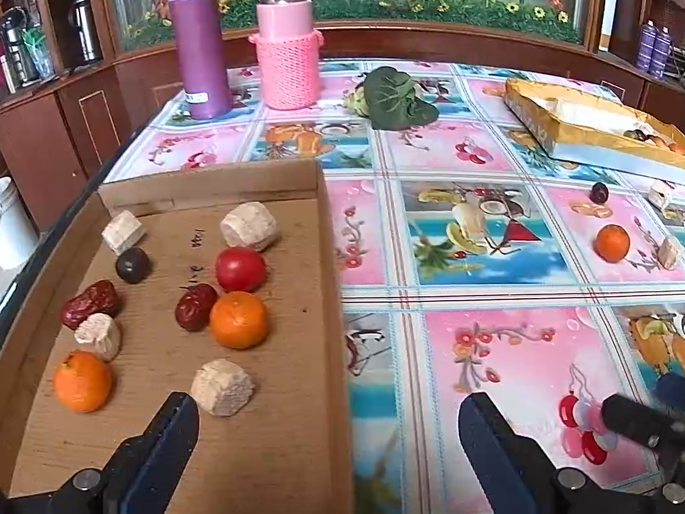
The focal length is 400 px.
If this scene were split into depth-ordered layers for compositing, would the layer for the pink cylinder @ (290, 78) sit below the layer for the round orange tangerine @ (240, 324)? Return JSON.
Answer: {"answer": "yes"}
If the camera fired its flash, would the round orange tangerine @ (240, 324) catch less of that light than the pink cylinder @ (290, 78)? Return JSON.
Answer: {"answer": "no"}
